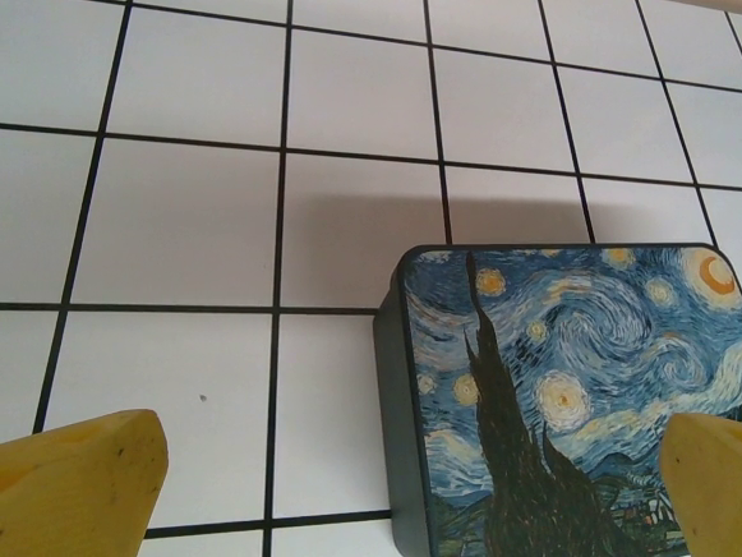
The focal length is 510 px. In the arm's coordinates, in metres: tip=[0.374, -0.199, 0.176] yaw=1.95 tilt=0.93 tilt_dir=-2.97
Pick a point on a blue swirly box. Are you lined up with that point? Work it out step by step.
Blue swirly box: at (575, 378)
Where the gripper would land if lowered straight down: (318, 469)
Gap right in the picture: about 0.092 m
Gap up in the picture: about 0.032 m
Picture right, in the arm's axes = (cos(yaw), sin(yaw)) = (cos(1.95), sin(1.95)) = (-0.370, 0.929)
Picture up, in the arm's axes = (-sin(yaw), cos(yaw)) = (-0.929, -0.370)
Move = gap right * picture right + gap up * picture up = 0.092 * (-0.370, 0.929) + 0.032 * (-0.929, -0.370) = (-0.064, 0.074) m
New position = tip + move = (0.374, -0.199) + (-0.064, 0.074) = (0.310, -0.125) m
Distance to move = sqrt((-0.064)^2 + 0.074^2) = 0.098 m
Lined up (within 0.02 m)? 0.098 >= 0.02, so no
